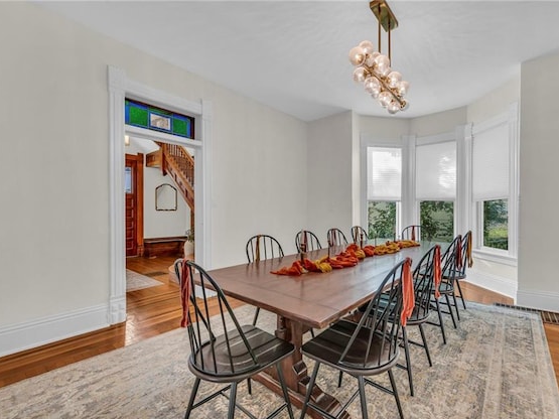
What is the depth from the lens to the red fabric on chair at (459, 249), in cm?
259.6
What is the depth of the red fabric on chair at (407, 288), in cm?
140.2
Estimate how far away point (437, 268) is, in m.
1.846
